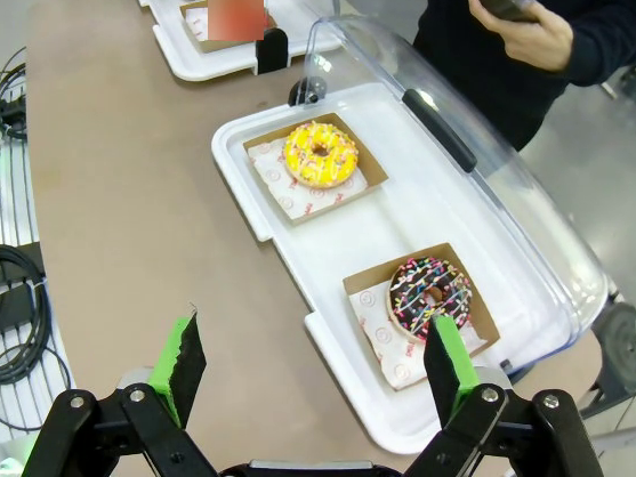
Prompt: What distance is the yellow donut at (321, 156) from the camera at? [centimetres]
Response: It's 51.4 centimetres away.

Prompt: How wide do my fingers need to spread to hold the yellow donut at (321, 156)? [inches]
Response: Probably around 3.7 inches.

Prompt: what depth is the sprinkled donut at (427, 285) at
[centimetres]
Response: The camera is 42.5 centimetres from the sprinkled donut at (427, 285).

